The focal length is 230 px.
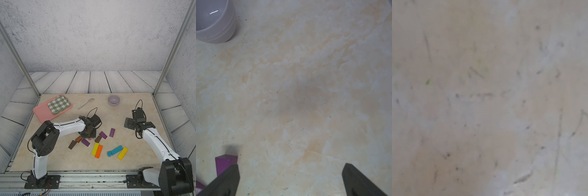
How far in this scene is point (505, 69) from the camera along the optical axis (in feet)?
0.251

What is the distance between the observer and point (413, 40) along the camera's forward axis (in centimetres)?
6.9

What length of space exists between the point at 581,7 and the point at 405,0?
0.050m

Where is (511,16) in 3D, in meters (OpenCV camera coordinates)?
(0.005, -0.021, 0.075)

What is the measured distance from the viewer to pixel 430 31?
0.070m

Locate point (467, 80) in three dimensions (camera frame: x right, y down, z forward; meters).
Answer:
(-0.008, -0.005, 0.074)

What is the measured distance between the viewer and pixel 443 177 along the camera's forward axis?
0.247 ft

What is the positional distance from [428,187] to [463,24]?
0.049 metres

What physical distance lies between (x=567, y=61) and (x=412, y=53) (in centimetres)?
4.6

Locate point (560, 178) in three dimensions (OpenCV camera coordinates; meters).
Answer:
(0.023, 0.026, 0.084)

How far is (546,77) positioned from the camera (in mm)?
80

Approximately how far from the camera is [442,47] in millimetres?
72

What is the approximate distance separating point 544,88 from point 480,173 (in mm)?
32

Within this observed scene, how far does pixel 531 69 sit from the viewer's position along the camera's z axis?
3.08 inches

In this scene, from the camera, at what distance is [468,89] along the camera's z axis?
75 millimetres

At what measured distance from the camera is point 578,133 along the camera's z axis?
3.31 inches

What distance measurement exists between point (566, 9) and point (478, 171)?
52mm

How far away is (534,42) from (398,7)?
40mm
